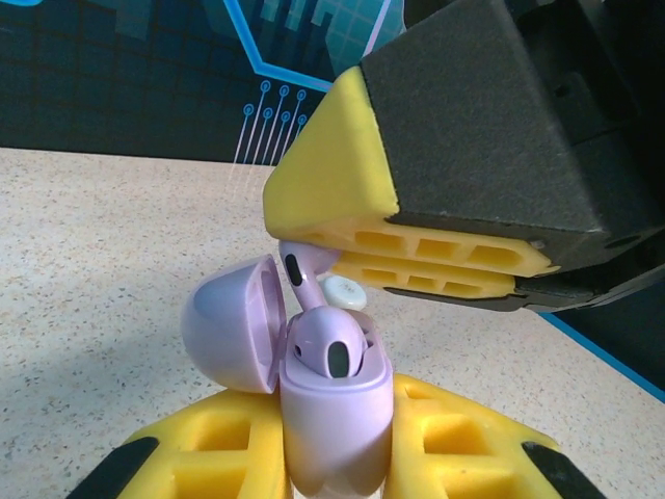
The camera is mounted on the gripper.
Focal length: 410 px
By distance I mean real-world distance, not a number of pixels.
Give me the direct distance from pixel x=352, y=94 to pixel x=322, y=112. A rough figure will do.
9mm.
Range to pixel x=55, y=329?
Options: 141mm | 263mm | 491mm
263mm
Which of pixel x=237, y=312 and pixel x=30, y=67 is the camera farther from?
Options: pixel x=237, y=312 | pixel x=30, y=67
pixel x=30, y=67
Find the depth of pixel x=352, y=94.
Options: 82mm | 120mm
82mm
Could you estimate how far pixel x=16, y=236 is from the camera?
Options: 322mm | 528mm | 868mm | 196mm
322mm
